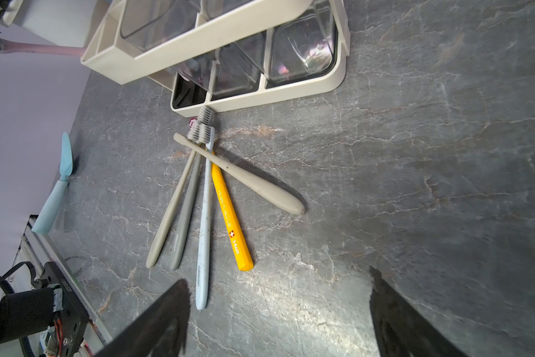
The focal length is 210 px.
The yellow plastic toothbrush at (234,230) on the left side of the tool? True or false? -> True
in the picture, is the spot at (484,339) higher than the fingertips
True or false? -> False
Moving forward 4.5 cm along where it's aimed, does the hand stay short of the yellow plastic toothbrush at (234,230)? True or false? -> True
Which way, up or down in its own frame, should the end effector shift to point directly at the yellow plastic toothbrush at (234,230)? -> Down
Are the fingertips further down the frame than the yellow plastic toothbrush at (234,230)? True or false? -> True
